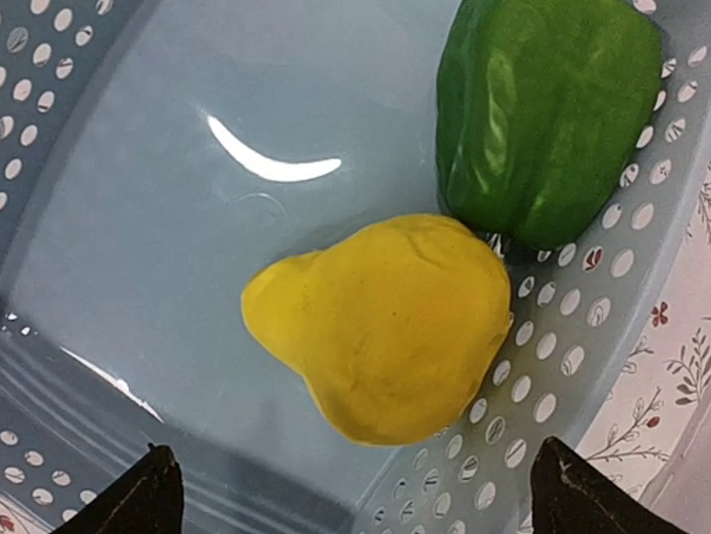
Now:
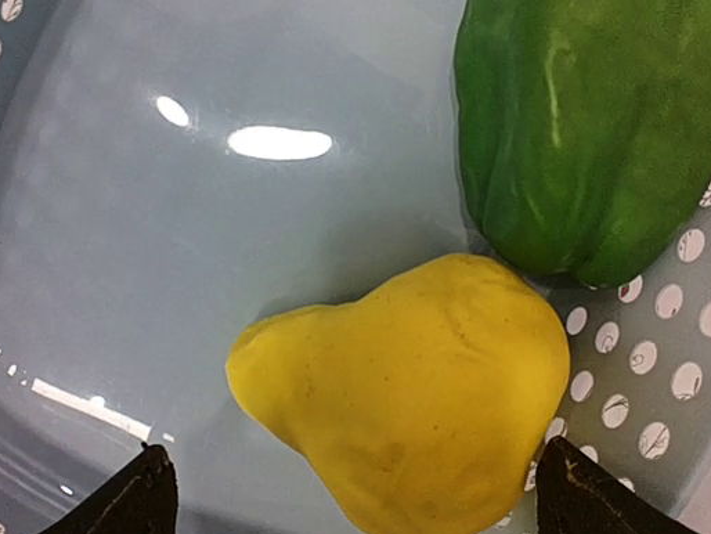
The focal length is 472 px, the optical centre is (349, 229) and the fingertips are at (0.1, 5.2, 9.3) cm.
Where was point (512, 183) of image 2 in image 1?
[465, 159]
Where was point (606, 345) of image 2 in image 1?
[545, 299]
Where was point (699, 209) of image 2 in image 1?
[619, 188]
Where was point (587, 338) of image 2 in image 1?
[532, 297]
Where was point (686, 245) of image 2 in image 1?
[608, 216]
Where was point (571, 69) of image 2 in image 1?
[505, 75]
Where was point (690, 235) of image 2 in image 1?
[612, 208]
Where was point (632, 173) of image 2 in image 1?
[555, 152]
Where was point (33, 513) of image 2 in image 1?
[45, 430]
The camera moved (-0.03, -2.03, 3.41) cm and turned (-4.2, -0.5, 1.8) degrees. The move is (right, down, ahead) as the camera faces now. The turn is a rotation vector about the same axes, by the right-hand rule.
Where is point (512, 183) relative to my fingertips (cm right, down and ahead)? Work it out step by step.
In image 1: (465, 159)
Lens distortion: small
Corrected for the turn = (465, 159) rotated by (4.2, 0.5, -1.8) degrees = (468, 119)
Disparity in y = 119 - 183 = -64 px
Pixels from centre = 119 - 229 = -110 px
Depth = (focal length · move down - pixels from centre · move ahead) / disparity = (472 · (-2.03) - (-110) · 3.41) / (-64) = (-958.16 - (-375.1)) / (-64) = -583.06 / (-64) = 9.1 cm
Right of the camera ≈ 3.3 cm
Down from the camera ≈ -0.9 cm
From the fingertips = (right, down, depth) - fingertips = (3.3, -0.9, 9.1) - (0.1, 5.2, 9.3) = (3.2, -6.1, -0.2) cm
Between the fingers? no
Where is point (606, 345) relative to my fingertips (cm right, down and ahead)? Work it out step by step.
In image 1: (545, 299)
Lens distortion: too large to triangulate
Depth by eye ≈ 9.3 cm
Right of the camera ≈ 5.8 cm
Down from the camera ≈ 2.6 cm
From the fingertips = (right, down, depth) - fingertips = (5.8, 2.6, 9.3) - (0.1, 5.2, 9.3) = (5.7, -2.6, 0.0) cm
Between the fingers? no
